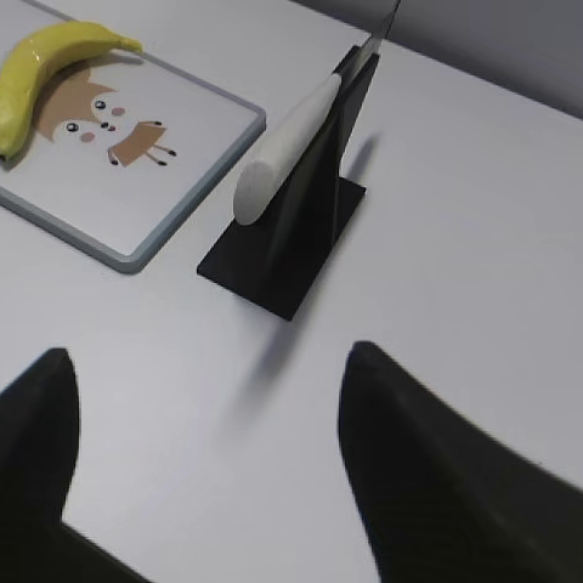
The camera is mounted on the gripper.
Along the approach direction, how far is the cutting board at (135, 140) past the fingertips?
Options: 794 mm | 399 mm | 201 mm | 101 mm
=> 399 mm
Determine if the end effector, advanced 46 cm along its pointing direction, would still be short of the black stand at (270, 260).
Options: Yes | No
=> No
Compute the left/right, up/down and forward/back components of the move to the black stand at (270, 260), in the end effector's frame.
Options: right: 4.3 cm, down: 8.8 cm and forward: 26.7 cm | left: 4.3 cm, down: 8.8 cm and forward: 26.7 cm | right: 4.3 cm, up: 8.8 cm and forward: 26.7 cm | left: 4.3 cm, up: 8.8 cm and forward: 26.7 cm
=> right: 4.3 cm, down: 8.8 cm and forward: 26.7 cm
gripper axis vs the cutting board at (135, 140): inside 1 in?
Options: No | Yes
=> No
